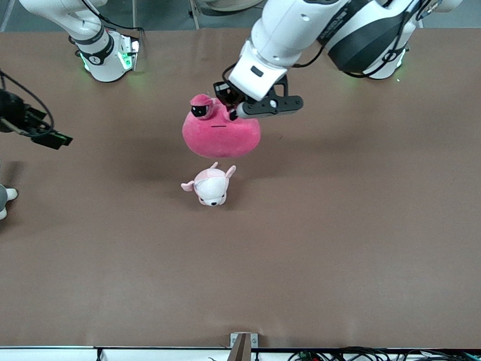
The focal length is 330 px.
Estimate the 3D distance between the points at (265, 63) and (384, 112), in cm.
86.7
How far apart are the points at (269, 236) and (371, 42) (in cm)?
71.4
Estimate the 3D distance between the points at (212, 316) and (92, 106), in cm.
87.9
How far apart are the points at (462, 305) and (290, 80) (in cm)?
93.9
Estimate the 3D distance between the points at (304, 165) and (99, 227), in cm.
72.3
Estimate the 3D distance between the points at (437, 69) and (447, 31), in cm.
20.3
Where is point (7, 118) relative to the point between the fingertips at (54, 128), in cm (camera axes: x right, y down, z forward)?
0.2, 0.5, -14.9
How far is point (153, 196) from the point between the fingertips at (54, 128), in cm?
45.7
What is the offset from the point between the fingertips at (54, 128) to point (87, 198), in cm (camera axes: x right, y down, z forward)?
-11.8, 17.5, 41.0
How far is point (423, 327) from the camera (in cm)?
96.5
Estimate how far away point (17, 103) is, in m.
0.58
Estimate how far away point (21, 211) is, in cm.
111.3
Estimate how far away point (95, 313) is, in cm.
99.9
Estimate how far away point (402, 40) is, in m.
1.10
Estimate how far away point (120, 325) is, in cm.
98.4
